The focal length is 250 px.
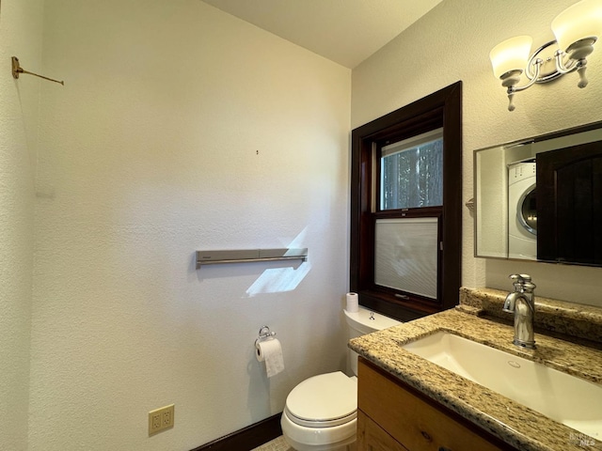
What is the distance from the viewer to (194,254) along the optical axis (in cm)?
130

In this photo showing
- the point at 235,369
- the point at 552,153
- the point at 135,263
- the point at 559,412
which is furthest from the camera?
the point at 235,369

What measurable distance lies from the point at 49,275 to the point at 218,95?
3.78 ft

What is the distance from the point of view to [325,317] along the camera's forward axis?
1.72 meters

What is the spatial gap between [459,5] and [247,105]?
1.19m

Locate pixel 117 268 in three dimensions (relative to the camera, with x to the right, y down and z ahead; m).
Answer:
(-0.84, 0.20, 1.13)

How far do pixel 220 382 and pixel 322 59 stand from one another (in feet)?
7.06

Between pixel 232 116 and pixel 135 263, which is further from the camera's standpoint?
pixel 232 116

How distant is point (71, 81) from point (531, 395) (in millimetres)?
2019

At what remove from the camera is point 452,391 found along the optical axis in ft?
1.89

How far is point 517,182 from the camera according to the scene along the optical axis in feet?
3.34

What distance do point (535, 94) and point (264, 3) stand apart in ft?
4.45

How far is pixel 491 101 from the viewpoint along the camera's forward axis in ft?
3.64

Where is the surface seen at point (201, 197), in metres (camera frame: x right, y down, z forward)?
(-0.53, -0.15, 1.32)

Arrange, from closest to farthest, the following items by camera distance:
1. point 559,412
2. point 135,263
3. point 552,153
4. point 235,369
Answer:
point 559,412
point 552,153
point 135,263
point 235,369

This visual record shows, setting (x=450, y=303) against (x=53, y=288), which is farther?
(x=450, y=303)

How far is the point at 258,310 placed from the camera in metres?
1.46

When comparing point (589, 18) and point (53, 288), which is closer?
point (589, 18)

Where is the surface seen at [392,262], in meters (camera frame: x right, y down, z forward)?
(0.63, 0.25, 1.69)

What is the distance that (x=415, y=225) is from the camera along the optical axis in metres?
1.55

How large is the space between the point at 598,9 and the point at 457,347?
3.88ft

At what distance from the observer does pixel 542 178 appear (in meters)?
0.95

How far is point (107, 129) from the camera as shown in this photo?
43.8 inches
